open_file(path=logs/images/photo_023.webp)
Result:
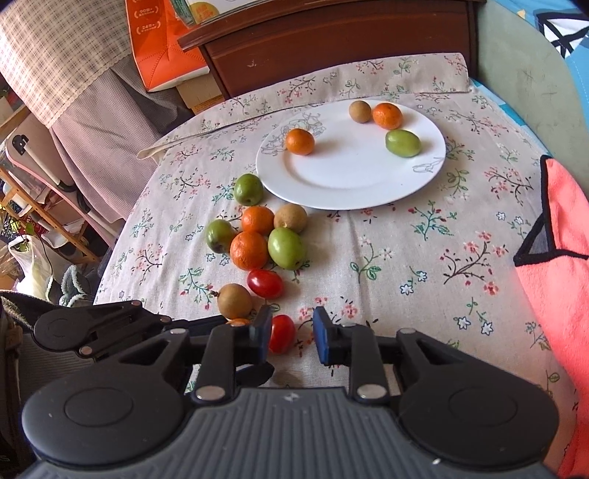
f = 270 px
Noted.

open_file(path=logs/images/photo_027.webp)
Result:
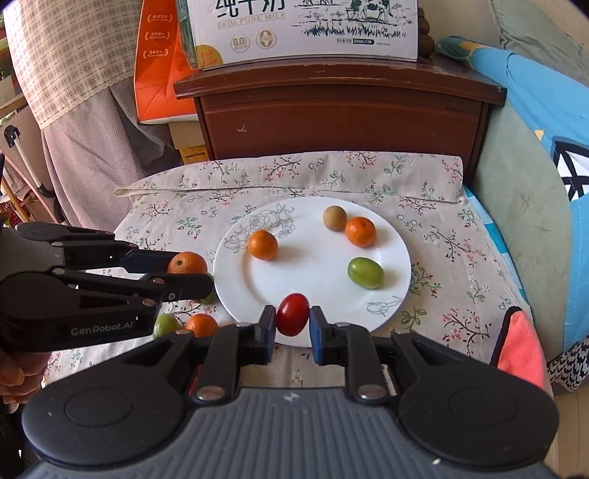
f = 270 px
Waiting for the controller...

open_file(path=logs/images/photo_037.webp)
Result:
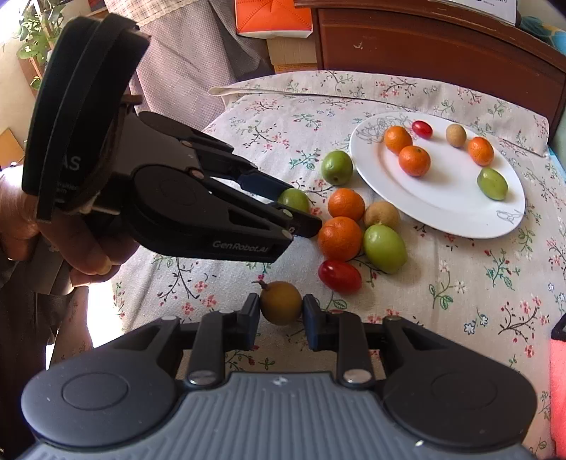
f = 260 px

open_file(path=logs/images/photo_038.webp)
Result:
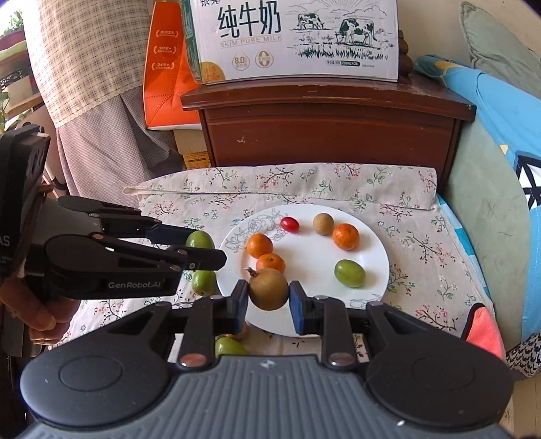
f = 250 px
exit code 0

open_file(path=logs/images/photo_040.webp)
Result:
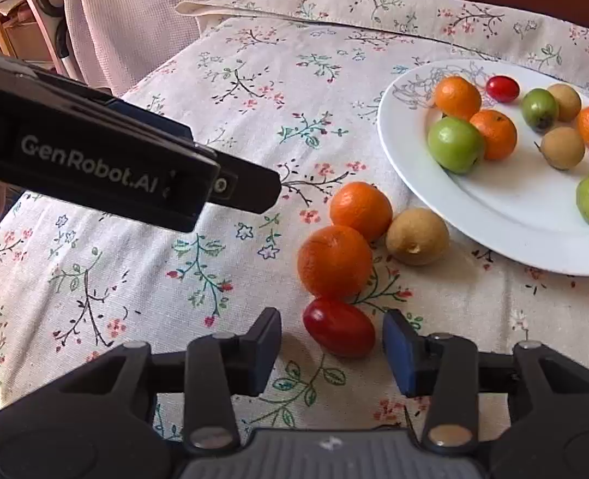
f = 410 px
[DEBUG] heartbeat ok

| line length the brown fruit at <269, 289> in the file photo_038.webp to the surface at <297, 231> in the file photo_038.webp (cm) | 20.8 |
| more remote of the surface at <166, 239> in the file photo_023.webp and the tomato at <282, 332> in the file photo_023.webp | surface at <166, 239> in the file photo_023.webp |
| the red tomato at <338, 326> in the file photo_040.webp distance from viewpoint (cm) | 15.4 |
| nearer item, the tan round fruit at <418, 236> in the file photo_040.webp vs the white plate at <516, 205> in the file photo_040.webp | tan round fruit |
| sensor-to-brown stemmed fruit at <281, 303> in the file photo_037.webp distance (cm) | 12.8 |
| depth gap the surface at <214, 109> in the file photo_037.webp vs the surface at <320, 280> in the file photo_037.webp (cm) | 37.6 |
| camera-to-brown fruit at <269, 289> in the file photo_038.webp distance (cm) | 13.0 |
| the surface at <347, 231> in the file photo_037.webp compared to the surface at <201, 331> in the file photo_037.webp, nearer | surface at <201, 331> in the file photo_037.webp |
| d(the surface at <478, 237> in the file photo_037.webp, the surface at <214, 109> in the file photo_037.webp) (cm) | 58.9 |
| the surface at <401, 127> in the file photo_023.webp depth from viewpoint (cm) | 27.2 |
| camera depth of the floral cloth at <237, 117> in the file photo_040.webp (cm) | 27.3 |
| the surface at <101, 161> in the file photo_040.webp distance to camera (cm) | 8.3 |
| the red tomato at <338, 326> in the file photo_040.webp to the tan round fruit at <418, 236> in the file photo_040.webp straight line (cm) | 5.3 |
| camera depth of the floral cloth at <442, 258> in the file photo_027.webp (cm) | 28.3 |
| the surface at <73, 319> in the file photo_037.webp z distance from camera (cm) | 19.7 |
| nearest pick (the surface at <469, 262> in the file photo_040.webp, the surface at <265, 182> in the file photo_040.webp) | surface at <265, 182> in the file photo_040.webp |
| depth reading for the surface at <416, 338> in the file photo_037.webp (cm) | 7.4 |
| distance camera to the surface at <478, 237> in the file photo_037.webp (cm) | 16.4 |
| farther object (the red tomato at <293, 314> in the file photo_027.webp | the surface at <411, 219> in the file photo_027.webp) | surface at <411, 219> in the file photo_027.webp |
